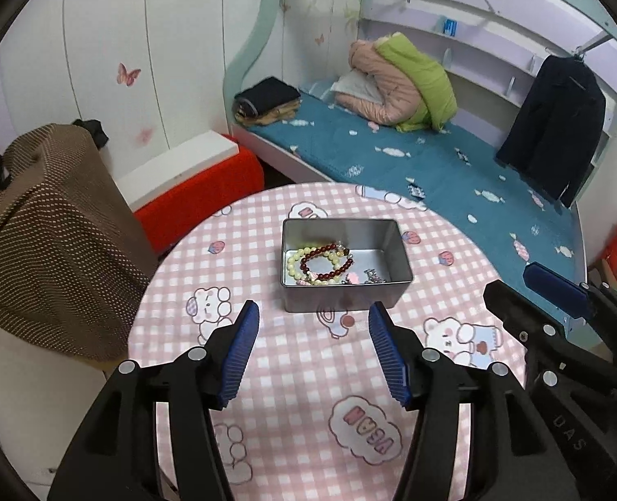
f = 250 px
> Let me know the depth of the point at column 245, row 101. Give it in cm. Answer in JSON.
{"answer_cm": 105.9}
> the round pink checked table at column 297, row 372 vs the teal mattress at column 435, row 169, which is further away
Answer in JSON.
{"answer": "teal mattress"}
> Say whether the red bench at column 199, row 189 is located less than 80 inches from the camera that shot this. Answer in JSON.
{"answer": true}
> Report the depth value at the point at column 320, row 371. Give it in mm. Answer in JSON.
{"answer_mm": 258}
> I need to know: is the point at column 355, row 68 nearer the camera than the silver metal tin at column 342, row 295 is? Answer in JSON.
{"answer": false}
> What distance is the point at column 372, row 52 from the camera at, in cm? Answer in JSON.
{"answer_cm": 101.5}
